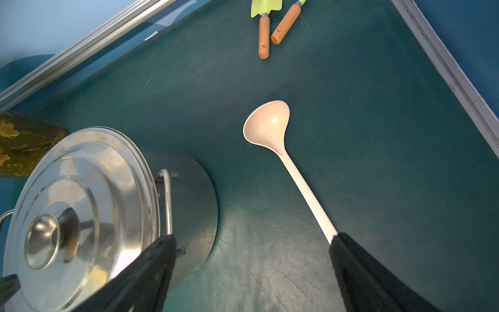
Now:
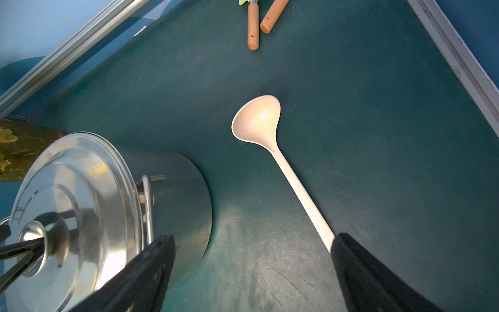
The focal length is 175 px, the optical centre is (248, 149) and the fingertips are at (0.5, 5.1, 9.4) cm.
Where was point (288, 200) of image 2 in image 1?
[295, 202]
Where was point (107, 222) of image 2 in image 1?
[123, 214]
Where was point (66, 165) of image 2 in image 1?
[82, 158]
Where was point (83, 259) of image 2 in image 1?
[96, 253]
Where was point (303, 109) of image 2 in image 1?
[310, 116]
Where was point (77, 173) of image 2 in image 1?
[93, 166]
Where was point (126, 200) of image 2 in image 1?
[144, 193]
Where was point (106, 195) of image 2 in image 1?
[123, 188]
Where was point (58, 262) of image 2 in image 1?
[65, 256]
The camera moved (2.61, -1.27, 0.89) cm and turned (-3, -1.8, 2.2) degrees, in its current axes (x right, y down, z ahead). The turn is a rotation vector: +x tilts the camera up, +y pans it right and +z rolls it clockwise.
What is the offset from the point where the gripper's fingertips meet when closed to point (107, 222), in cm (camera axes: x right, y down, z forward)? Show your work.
Match in image 1: (123, 214)
Lens distortion: small
Without the rotation = (123, 214) rotated by (3, 1.8, -2.2) degrees = (136, 207)
Disparity in x = 136 − 107 = 29 px
Pixels from centre = 136 − 248 = -112 px
Depth = (focal length × move right − pixels from centre × move ahead) / disparity = (175 × 2.61 − (-112) × 0.89) / 29 = (456.75 − (-99.68)) / 29 = 556.43 / 29 = 19.2 cm
Right of the camera ≈ -15.6 cm
Down from the camera ≈ 7.5 cm
From the fingertips = (right, down, depth) − fingertips = (-15.6, 7.5, 19.2) − (0.5, 5.1, 9.4) = (-16.1, 2.4, 9.8) cm
Between the fingers? no
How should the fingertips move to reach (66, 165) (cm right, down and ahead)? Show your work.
Match in image 1: (82, 158)
Lens distortion: small
Without the rotation = (82, 158) rotated by (3, 1.8, -2.2) degrees = (93, 155)
Disparity in x = 93 − 66 = 27 px
Pixels from centre = 93 − 248 = -155 px
Depth = (focal length × move right − pixels from centre × move ahead) / disparity = (175 × 2.61 − (-155) × 0.89) / 27 = (456.75 − (-137.95)) / 27 = 594.7 / 27 = 22.0 cm
Right of the camera ≈ -23.0 cm
Down from the camera ≈ 1.9 cm
From the fingertips = (right, down, depth) − fingertips = (-23.0, 1.9, 22.0) − (0.5, 5.1, 9.4) = (-23.5, -3.2, 12.6) cm
Between the fingers? no
